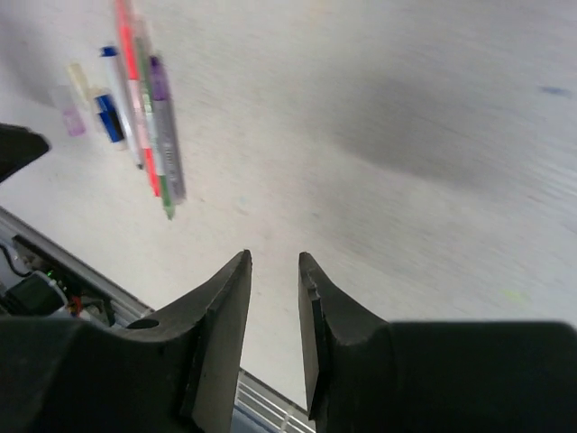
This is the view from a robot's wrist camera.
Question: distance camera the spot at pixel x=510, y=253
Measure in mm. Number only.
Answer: 173

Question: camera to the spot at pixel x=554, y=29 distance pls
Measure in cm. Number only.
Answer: 12.4

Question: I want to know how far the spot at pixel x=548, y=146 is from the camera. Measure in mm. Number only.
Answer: 142

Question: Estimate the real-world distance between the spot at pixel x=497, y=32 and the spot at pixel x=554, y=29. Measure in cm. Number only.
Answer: 1.7

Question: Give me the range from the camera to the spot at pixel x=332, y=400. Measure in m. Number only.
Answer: 0.064

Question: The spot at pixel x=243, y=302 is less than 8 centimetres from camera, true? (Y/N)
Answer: N

